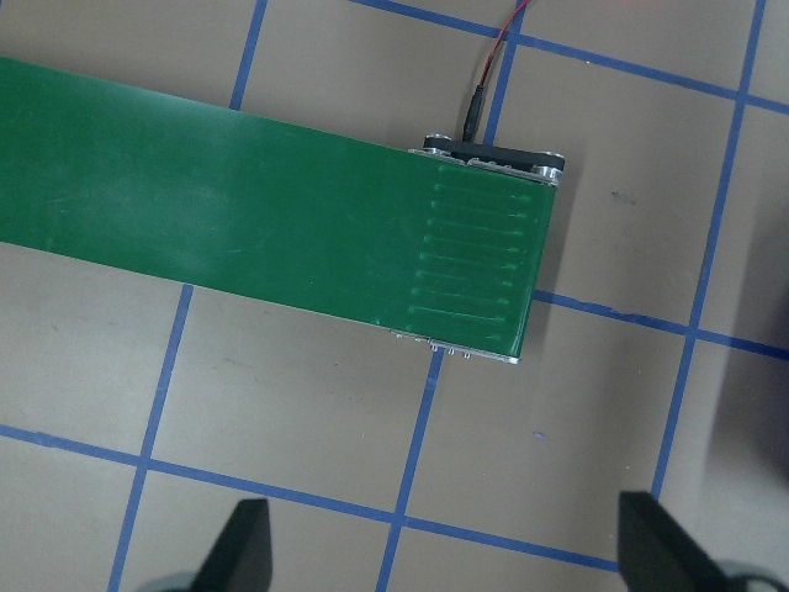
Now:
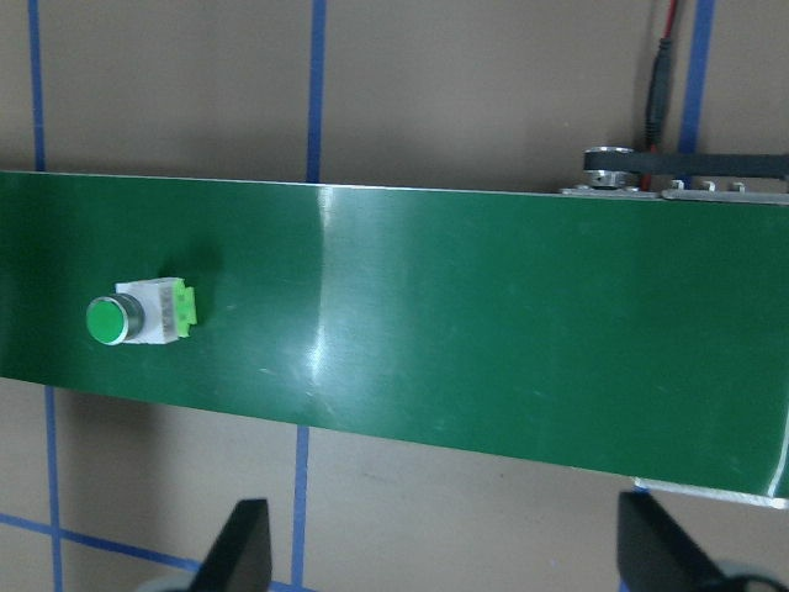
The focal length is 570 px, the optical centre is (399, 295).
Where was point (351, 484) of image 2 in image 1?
[214, 366]
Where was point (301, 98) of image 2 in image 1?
[232, 63]
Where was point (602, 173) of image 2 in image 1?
[434, 150]
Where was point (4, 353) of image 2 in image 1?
out of view
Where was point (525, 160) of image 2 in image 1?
[386, 142]
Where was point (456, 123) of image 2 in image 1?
[343, 107]
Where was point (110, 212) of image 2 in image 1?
[65, 97]
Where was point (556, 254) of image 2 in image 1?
[401, 186]
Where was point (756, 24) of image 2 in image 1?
[530, 90]
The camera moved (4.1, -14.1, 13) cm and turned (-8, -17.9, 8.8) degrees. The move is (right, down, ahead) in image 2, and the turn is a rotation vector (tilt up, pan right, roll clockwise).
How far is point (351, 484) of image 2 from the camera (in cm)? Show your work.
Match in image 1: (214, 366)
Lens distortion: small
With the camera's turn undone = (214, 366) rotated by (8, 17.9, -8.8) degrees = (405, 297)
Shift in y = 297 - 484 = -187 px
Pixels from centre = 297 - 295 = 2 px
Depth = (focal length * move down - pixels from centre * move ahead) / shift = (570 * (-14.1) - 2 * 13) / (-187) = (-8037 - 26) / (-187) = -8063 / (-187) = 43.1 cm
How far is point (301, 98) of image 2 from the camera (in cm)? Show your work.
Match in image 1: (232, 63)
Lens distortion: small
With the camera's turn undone = (232, 63) rotated by (8, 17.9, -8.8) degrees = (370, -5)
Shift in y = -5 - 98 = -103 px
Pixels from centre = -5 - 295 = -300 px
Depth = (focal length * move down - pixels from centre * move ahead) / shift = (570 * (-14.1) - (-300) * 13) / (-103) = (-8037 - (-3900)) / (-103) = -4137 / (-103) = 40.2 cm
